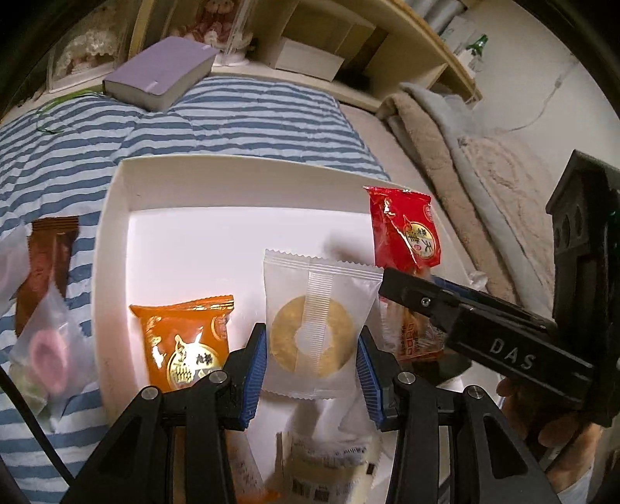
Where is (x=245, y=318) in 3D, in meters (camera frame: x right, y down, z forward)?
(-0.043, 0.030, 0.147)

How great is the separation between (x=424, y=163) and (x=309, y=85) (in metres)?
0.263

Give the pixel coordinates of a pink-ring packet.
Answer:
(46,352)

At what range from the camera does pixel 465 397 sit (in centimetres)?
6.0

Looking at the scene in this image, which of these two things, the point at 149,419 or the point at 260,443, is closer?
the point at 149,419

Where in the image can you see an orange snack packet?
(182, 341)

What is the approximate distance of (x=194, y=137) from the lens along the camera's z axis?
0.572 ft

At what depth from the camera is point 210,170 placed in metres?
0.149

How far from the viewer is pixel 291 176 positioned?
0.584 feet

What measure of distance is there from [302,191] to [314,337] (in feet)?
0.425

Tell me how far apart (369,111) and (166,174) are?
0.456 m

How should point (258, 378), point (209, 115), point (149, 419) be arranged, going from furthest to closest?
point (209, 115) > point (258, 378) > point (149, 419)

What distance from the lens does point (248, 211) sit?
18.6 centimetres

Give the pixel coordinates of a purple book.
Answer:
[162, 73]

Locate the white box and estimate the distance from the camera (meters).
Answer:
(116, 217), 0.116 meters

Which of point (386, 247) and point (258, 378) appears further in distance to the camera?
point (386, 247)

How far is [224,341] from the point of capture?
126 millimetres

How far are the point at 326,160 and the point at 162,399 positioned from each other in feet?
0.829

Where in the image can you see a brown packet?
[46, 263]

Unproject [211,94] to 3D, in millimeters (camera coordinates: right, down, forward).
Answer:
(-114, -198, 202)

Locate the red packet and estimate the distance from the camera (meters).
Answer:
(407, 232), 0.149 meters

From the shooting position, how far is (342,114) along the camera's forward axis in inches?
12.33

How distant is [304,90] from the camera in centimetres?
28.4
